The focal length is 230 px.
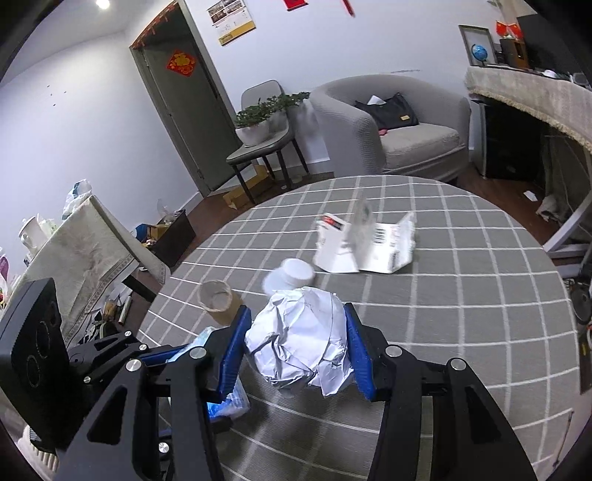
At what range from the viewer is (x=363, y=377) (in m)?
0.074

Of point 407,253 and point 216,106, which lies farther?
point 216,106

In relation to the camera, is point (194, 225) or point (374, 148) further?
point (194, 225)

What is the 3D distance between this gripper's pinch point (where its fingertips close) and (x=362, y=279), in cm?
8.9

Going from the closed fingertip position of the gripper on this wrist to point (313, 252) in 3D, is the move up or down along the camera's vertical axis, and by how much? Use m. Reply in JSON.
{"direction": "up", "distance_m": 0.033}

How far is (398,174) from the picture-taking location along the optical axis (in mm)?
814

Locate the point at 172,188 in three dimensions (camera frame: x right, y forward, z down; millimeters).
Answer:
(-1255, 2016, -622)

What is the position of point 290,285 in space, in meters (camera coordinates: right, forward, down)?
(-0.004, 0.203, 0.032)

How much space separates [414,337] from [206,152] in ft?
8.727

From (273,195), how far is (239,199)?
271 mm

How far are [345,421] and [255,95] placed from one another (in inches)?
69.40

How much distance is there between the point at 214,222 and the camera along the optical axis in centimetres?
175.4

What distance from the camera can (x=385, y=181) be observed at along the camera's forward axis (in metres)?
0.305

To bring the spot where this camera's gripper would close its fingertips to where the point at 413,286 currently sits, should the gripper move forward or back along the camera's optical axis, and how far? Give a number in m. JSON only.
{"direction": "forward", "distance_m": 0.041}

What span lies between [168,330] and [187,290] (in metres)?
0.063

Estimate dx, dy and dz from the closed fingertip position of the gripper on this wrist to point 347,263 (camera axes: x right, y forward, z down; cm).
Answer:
(4.9, 8.4, -2.3)

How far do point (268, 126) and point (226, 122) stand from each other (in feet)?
4.696

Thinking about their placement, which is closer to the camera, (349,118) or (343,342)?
(343,342)

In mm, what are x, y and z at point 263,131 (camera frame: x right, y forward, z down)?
(-203, 1307, -752)

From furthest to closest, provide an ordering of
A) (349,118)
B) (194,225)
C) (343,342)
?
(194,225) → (349,118) → (343,342)

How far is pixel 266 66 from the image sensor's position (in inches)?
47.88

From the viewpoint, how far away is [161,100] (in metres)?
1.681

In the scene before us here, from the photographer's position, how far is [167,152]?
1917 mm

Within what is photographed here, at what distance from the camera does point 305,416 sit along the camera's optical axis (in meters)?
0.122

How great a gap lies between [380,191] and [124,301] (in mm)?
1806

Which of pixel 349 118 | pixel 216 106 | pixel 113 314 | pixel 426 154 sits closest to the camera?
pixel 349 118

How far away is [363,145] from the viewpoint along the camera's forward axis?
73.0 cm
